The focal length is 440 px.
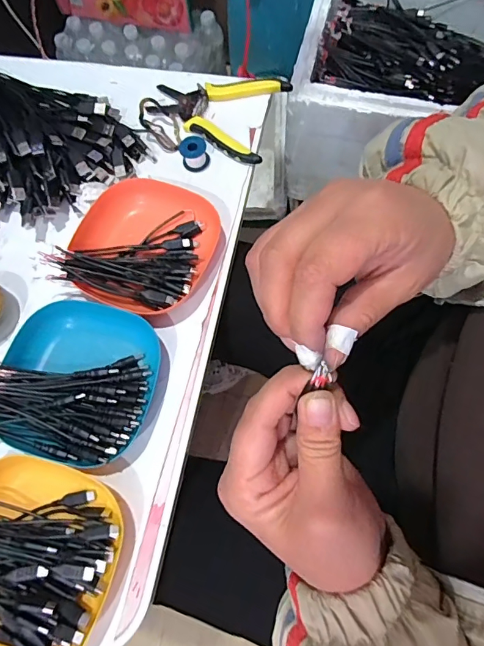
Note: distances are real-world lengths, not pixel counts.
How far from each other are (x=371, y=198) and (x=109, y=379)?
0.291 meters

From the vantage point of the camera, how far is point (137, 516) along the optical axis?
1.236 feet

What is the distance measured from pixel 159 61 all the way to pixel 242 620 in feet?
3.285

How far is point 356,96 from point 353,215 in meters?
0.419

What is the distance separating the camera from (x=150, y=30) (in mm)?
938

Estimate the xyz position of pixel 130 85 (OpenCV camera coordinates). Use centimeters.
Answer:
(-13.9, -29.5, 53.0)

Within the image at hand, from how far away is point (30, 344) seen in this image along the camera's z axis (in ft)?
1.369

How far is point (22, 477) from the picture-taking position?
0.388 m

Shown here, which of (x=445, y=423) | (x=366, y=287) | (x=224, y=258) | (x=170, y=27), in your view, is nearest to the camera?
(x=366, y=287)

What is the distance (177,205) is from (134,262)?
76 mm

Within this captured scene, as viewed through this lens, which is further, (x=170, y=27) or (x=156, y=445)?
(x=170, y=27)

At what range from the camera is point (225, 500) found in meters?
0.228

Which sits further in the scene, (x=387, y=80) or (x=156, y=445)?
(x=387, y=80)

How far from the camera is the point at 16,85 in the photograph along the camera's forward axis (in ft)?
1.708

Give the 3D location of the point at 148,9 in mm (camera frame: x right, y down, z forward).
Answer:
(-200, -665, 895)

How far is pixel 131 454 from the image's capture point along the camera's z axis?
397mm

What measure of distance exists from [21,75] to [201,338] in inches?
16.37

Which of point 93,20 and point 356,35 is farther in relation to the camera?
point 93,20

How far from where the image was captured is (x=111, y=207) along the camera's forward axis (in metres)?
0.449

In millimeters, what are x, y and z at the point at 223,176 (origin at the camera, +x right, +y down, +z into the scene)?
(-21, -165, 485)

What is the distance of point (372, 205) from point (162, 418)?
11.26 inches

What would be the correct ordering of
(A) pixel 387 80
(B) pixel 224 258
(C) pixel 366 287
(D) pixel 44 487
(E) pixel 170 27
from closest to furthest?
1. (C) pixel 366 287
2. (D) pixel 44 487
3. (B) pixel 224 258
4. (A) pixel 387 80
5. (E) pixel 170 27

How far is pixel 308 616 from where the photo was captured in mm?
234
